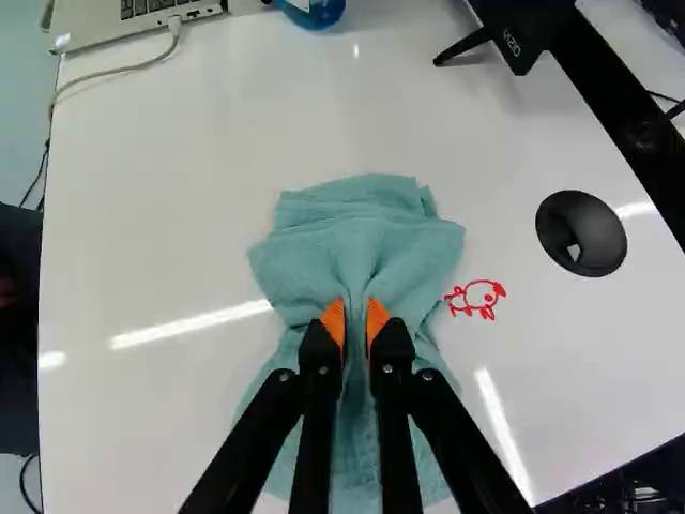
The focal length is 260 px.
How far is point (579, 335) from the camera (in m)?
0.215
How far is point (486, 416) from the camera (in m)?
0.195
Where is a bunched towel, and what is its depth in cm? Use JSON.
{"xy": [364, 230], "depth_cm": 20.5}
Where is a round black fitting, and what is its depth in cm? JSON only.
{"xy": [582, 232], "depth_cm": 24.1}
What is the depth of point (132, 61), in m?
0.295
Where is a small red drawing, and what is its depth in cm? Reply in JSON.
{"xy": [474, 298], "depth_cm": 22.2}
